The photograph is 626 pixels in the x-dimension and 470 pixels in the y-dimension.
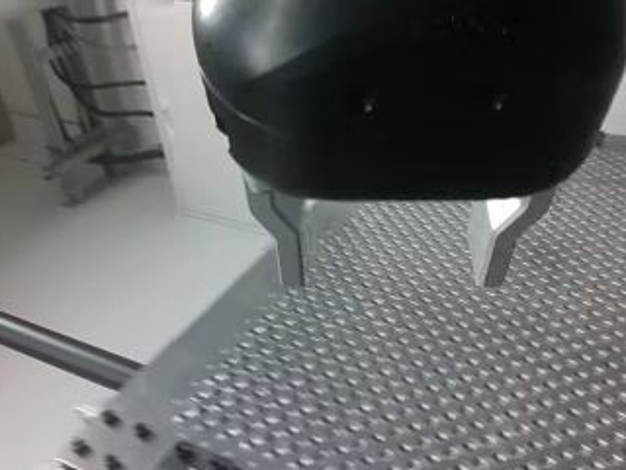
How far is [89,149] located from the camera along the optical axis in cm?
221.8

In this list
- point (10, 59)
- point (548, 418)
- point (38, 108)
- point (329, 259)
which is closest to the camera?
point (548, 418)

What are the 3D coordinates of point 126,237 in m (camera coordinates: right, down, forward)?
(-0.620, 0.011, 2.020)

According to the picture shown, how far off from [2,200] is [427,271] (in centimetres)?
214.7

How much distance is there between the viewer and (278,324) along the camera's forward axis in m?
0.531

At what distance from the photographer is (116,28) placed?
81.76 inches

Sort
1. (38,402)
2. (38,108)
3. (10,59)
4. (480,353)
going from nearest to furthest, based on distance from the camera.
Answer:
(480,353) < (38,402) < (38,108) < (10,59)

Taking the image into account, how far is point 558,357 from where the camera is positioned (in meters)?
0.471

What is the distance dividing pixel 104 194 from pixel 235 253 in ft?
2.277

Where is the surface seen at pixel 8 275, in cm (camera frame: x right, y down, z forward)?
(-93.2, 12.4, 188.3)

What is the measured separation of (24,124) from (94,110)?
561mm

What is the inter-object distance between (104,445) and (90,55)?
201.1cm

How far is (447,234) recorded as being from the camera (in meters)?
0.636

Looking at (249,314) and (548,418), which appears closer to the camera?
(548,418)

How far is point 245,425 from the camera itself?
437 mm

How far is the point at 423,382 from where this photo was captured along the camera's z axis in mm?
458

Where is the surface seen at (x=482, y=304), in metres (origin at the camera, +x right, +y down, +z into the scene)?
(0.154, 0.063, 0.533)

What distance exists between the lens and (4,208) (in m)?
2.244

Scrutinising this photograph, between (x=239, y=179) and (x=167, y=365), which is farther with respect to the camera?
(x=239, y=179)

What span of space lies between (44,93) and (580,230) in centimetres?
195.6

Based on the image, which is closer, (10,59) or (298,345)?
(298,345)

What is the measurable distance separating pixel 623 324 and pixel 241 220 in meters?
1.566

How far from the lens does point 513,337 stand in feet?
1.619
